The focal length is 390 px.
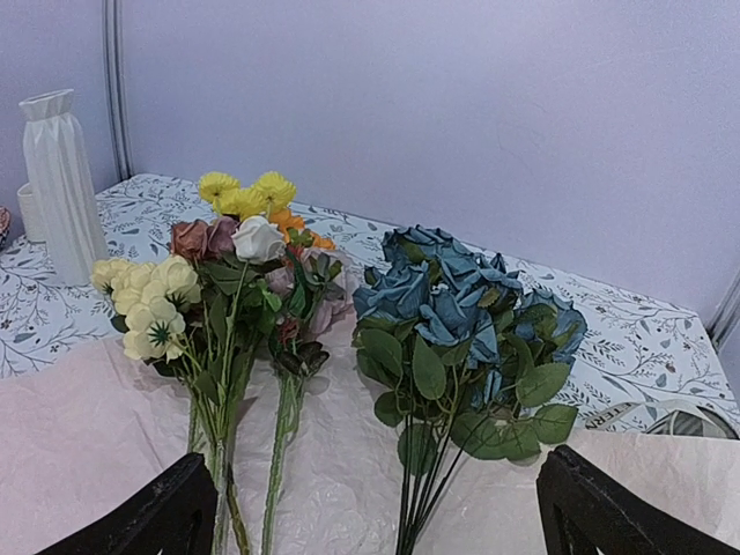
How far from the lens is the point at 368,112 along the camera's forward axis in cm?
53.1

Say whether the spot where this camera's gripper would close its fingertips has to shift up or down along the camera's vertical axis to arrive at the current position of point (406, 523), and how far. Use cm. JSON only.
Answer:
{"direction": "down", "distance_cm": 11.3}

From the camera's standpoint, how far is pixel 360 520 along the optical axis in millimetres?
233

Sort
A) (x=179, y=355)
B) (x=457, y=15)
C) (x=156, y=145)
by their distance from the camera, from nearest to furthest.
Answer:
(x=179, y=355) → (x=457, y=15) → (x=156, y=145)

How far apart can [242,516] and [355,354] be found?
0.186 meters

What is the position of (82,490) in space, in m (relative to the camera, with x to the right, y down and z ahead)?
(-0.215, 0.160, 0.207)

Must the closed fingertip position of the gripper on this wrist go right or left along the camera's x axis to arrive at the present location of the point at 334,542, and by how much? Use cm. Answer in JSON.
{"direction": "left", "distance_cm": 2.6}

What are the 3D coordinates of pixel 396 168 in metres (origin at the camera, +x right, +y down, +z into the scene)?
(0.035, -0.157, 0.561)

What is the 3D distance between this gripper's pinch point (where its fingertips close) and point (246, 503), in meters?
0.194

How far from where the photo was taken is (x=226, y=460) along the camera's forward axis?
0.784 feet

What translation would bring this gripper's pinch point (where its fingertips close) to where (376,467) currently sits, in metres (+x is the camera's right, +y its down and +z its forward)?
(0.002, 0.092, 0.178)

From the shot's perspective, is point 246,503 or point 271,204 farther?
point 271,204

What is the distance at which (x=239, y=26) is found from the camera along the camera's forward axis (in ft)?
1.701

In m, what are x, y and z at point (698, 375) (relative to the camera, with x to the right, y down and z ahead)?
(0.412, 0.126, 0.365)

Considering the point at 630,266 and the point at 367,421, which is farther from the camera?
the point at 630,266

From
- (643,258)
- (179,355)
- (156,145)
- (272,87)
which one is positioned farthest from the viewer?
(156,145)

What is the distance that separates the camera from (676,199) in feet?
1.380

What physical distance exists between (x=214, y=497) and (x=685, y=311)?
659mm

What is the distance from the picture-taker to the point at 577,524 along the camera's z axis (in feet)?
0.241

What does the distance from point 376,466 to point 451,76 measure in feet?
1.505

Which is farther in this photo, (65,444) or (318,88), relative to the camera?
(318,88)

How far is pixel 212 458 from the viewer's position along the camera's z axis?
248 millimetres

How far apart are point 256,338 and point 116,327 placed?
15.7cm

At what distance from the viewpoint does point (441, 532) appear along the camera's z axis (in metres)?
0.230

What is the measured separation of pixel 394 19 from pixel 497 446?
1.674 ft

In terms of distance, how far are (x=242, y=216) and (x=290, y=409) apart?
249mm

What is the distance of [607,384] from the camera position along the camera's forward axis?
13.99 inches
